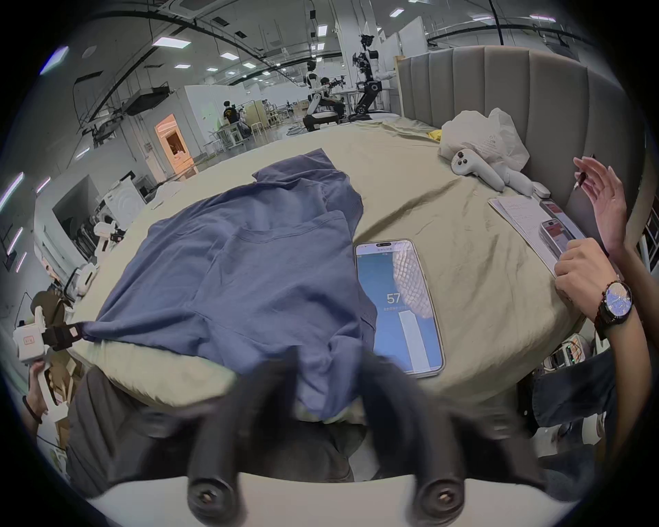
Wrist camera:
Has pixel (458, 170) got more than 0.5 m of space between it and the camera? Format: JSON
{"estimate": false}
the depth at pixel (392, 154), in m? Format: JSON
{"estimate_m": 0.434}
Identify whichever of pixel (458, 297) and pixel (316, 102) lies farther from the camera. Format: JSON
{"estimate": "pixel (316, 102)"}
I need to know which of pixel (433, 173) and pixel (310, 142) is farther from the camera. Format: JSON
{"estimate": "pixel (310, 142)"}
